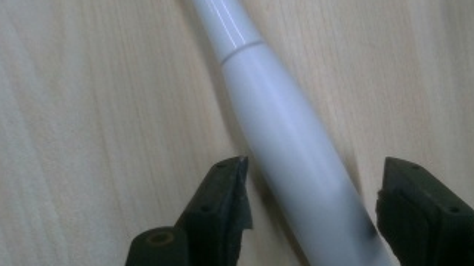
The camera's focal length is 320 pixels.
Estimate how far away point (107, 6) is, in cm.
10.8
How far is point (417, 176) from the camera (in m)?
0.084
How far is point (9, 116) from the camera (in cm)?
10.6
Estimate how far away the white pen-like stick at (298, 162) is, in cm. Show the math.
True span ≈ 2.2 cm
Opposite edges: (266, 180), (333, 145)
Span in the image = √((333 - 266)² + (180 - 145)²) = 76 px
Depth = focal length × true span / span in the image = 320 × 2.2 / 76 = 9.3 cm
